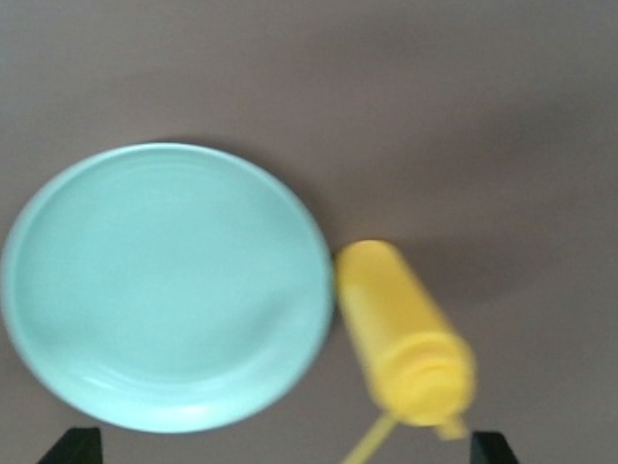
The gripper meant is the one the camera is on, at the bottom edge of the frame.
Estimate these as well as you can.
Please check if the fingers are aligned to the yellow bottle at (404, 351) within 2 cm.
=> no
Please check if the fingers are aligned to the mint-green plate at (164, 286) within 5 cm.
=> no
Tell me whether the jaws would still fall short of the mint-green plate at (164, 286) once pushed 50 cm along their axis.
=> no
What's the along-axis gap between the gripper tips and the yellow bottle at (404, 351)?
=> 13.4 cm more.
